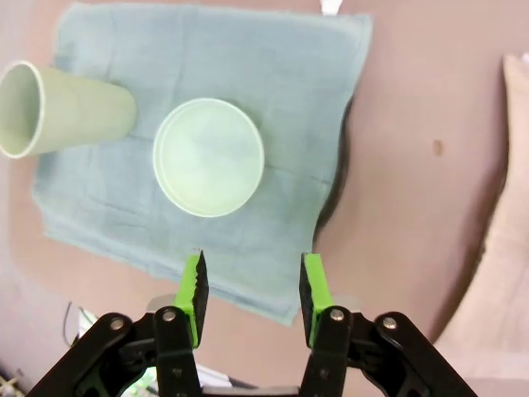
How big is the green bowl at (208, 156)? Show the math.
True size ≈ 11.4 cm
Opposite edges: (208, 99), (208, 217)
Size in the image = 217 - 99 = 118 px
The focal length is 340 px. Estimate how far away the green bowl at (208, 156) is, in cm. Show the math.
Depth = focal length × true size / size in the image = 340 × 11.4 / 118 = 32.8 cm
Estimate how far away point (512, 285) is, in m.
0.292
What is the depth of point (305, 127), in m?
0.342
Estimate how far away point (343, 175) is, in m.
0.310
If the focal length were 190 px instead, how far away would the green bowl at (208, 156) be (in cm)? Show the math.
Depth = focal length × true size / size in the image = 190 × 11.4 / 118 = 18.4 cm
